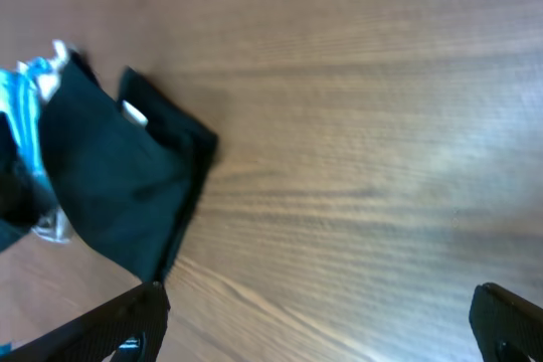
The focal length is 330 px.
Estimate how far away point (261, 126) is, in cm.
30.2
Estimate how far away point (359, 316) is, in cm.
25.3
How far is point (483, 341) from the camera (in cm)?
8.9
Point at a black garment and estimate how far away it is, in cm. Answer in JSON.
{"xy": [128, 169], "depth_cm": 33.7}
